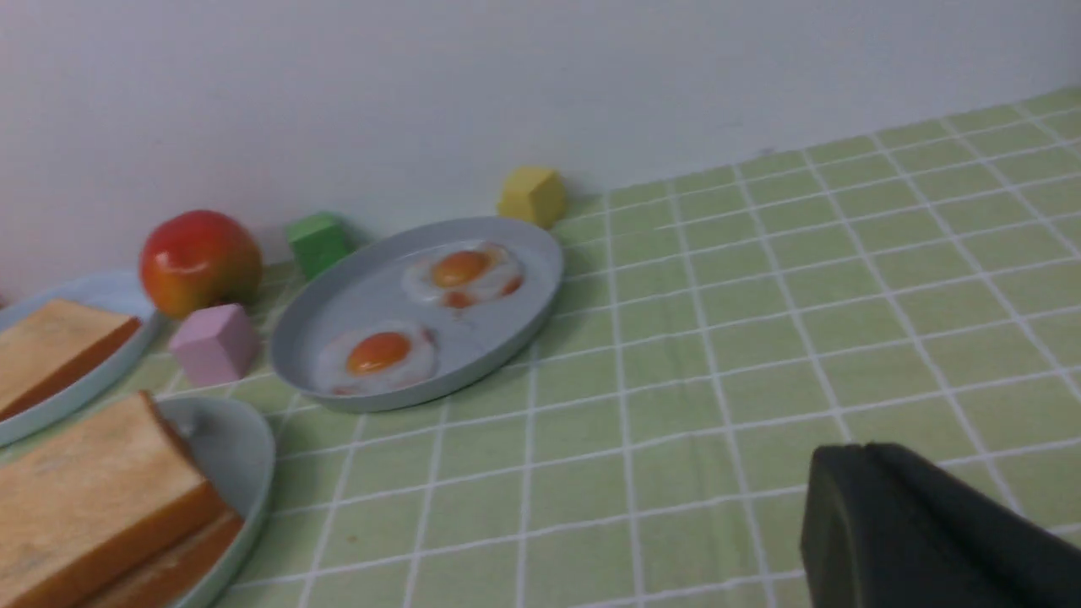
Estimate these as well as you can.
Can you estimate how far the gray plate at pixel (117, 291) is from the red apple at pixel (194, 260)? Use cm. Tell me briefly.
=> My estimate is 14.8 cm.
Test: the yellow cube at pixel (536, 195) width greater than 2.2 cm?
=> Yes
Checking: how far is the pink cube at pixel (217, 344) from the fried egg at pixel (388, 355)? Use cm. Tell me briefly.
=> It comes to 11.0 cm.
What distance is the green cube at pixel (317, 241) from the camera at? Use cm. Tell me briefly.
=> Estimated at 56.3 cm.
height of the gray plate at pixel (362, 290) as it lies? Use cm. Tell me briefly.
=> It stands 2.1 cm high.
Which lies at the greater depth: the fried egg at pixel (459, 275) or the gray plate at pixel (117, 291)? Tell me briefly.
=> I think the gray plate.
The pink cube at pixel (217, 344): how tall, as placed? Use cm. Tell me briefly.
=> I'd say 3.4 cm.
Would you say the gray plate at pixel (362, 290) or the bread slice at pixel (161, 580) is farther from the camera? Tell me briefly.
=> The gray plate is the farther one.
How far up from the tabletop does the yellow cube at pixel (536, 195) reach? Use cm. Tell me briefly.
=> Its top is 3.4 cm up.
